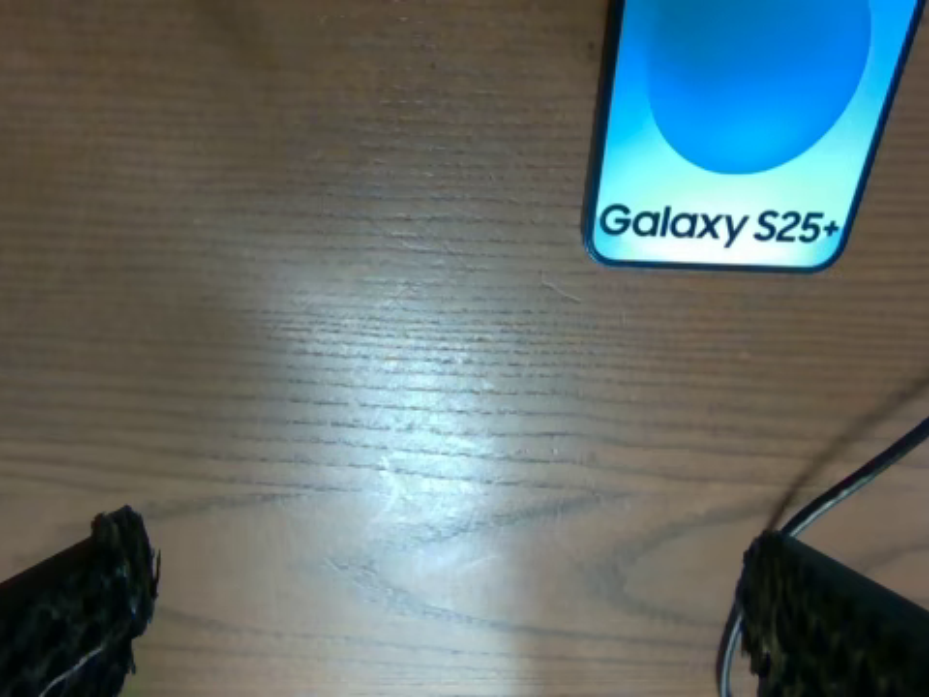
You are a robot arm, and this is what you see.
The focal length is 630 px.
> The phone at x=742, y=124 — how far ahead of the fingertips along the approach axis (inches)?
~4.0 inches
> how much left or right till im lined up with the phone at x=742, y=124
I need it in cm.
7.8 centimeters right
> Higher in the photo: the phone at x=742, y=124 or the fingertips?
the phone at x=742, y=124
